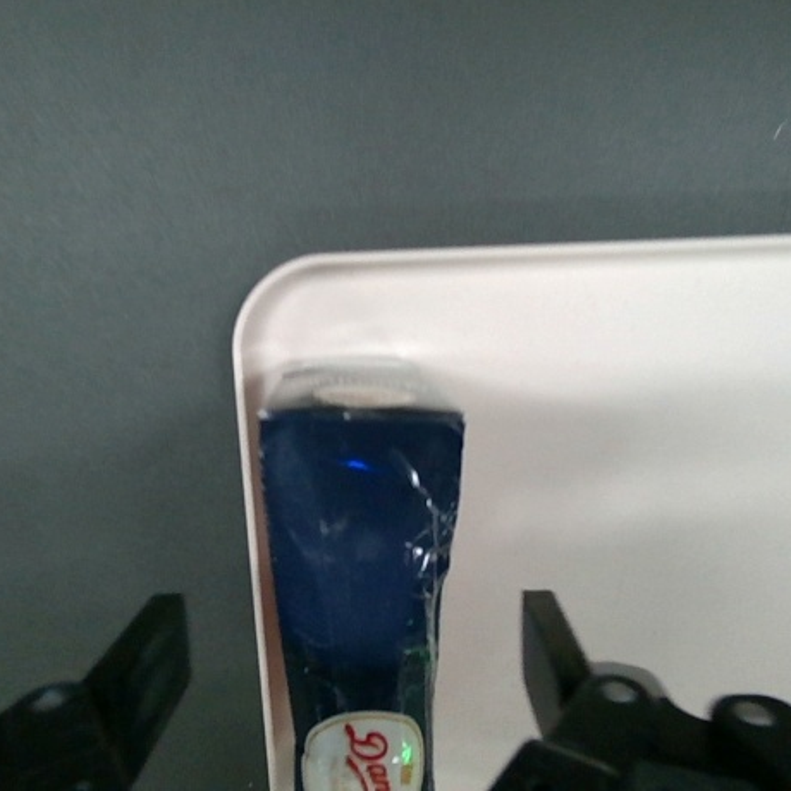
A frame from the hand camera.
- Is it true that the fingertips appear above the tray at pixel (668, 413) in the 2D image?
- no
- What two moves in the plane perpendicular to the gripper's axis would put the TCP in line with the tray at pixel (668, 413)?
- right: 9.0 cm and up: 4.0 cm
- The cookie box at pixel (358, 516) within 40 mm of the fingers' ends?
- yes
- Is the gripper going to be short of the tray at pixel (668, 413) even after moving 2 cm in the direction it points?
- yes
